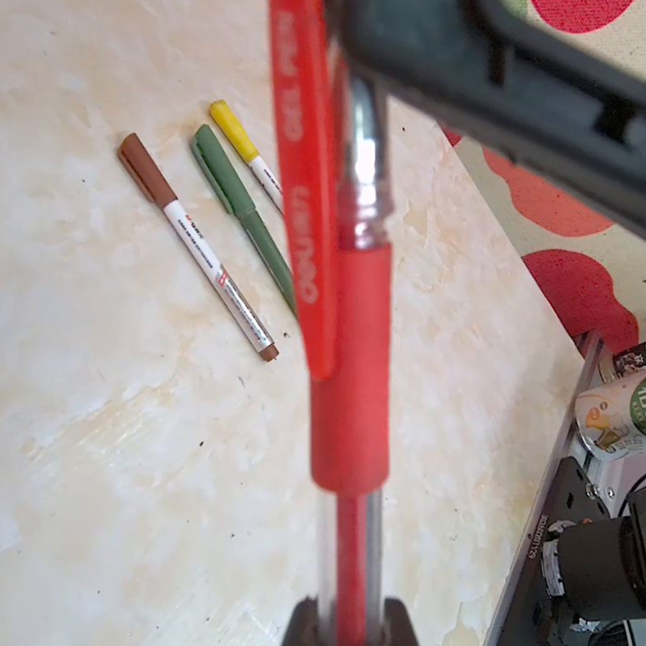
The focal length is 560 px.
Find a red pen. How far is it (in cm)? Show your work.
Pixel: (316, 89)
Edge pixels: (299, 320), (389, 313)
Apparent size = √((389 − 299)² + (320 − 313)²) = 90 px
Actual size ≈ 1.0 cm
Depth = focal length × actual size ÷ apparent size = 560 × 1.0 ÷ 90 = 6.2 cm
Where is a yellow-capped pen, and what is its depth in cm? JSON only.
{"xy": [221, 113], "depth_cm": 36.6}
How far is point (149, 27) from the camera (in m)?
0.365
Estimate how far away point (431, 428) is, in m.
0.402
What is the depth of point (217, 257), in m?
0.333
